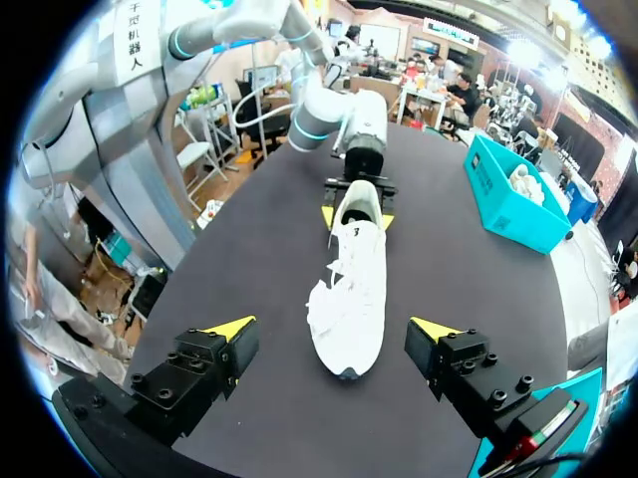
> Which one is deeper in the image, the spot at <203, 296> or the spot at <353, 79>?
The spot at <353, 79>.
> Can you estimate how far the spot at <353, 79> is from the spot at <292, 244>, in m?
2.653m.
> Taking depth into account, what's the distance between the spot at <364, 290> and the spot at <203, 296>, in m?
0.278m.
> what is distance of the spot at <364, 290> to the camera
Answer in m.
0.252m.
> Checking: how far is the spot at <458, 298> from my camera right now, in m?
0.333m.
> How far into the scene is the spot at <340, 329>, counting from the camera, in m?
0.242m.
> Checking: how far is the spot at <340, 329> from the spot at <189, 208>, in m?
0.753m.
